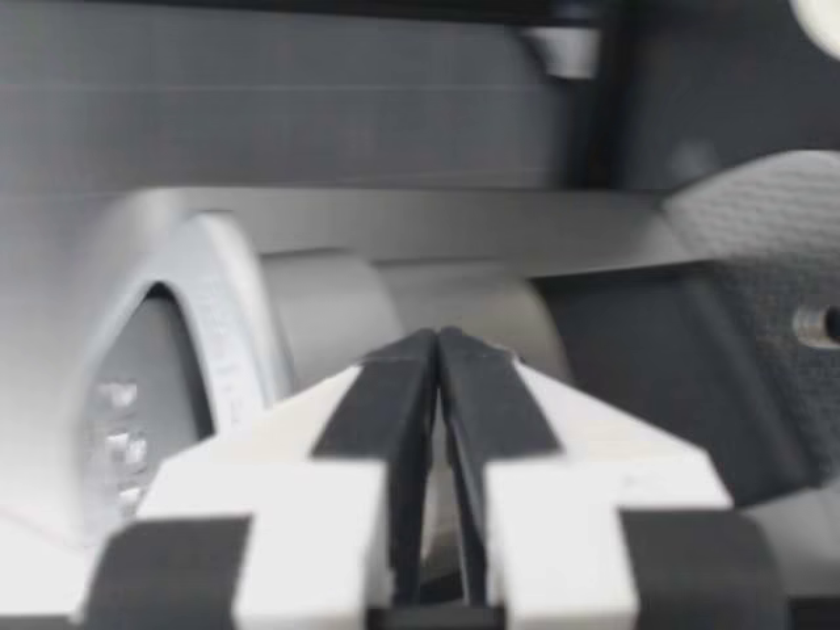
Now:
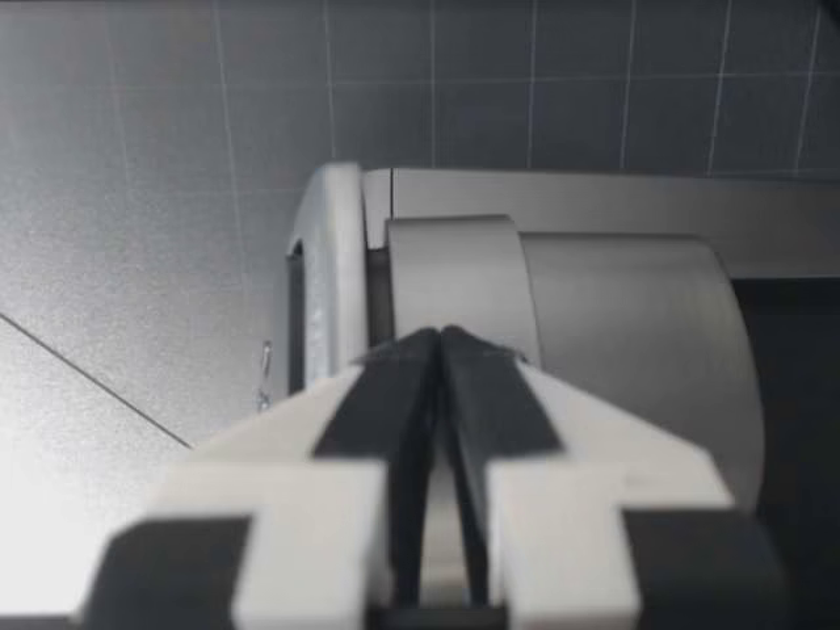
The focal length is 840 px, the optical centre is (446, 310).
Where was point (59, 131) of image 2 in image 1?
out of view
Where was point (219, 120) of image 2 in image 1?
out of view
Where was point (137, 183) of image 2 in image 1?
out of view
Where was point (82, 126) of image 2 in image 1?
out of view
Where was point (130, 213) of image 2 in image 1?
out of view
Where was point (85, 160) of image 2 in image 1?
out of view
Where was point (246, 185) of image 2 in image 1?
out of view
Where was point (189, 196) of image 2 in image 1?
out of view
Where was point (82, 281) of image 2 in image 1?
out of view
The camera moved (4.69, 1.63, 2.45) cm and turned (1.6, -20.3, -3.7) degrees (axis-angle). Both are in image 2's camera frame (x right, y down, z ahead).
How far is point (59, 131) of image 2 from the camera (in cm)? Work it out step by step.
Match in image 1: out of view, so can't triangulate
Estimated depth ≈ 43.8 cm
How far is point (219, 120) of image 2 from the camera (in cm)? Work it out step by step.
Match in image 1: out of view, so can't triangulate
Estimated depth ≈ 44.7 cm
